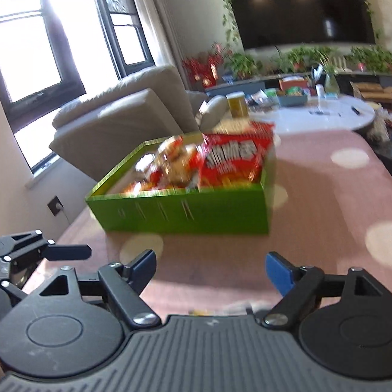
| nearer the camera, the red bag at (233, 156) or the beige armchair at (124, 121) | The red bag. |
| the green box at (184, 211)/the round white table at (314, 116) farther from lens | The round white table. |
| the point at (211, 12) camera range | 180.5 cm. |
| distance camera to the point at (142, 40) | 189.6 cm. |
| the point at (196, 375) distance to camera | 3.6 cm. |
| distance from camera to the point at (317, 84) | 99.7 cm. |
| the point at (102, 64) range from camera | 150.9 cm. |
